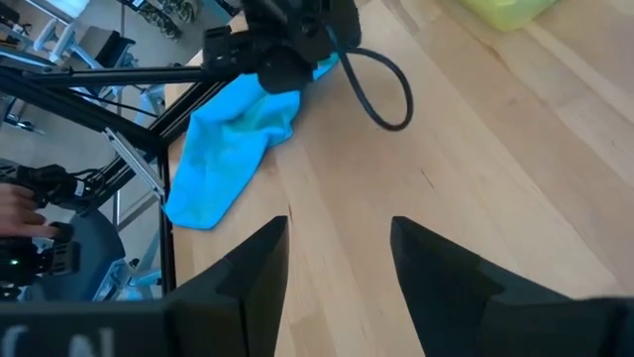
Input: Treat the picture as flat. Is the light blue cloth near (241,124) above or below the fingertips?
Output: above
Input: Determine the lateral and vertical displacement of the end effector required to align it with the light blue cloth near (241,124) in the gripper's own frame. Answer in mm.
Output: left by 128 / down by 46
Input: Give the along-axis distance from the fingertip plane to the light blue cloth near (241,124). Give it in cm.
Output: 40.9
